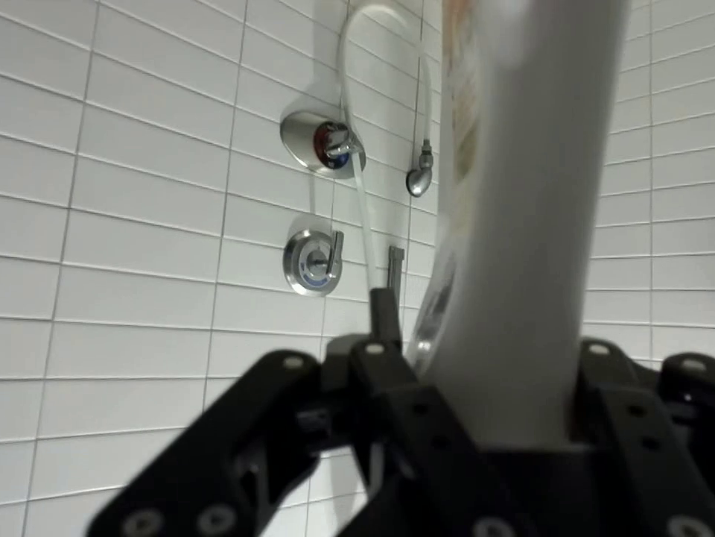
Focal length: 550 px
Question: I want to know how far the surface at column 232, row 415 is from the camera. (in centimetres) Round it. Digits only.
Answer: 10

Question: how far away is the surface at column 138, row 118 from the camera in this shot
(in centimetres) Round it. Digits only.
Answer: 80

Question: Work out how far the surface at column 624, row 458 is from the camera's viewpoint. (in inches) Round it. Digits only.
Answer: 3

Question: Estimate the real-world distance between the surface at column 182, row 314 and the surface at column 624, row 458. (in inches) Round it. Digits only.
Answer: 32

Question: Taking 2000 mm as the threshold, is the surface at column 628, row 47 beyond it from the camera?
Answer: no

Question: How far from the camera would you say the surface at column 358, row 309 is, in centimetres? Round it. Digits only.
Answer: 108

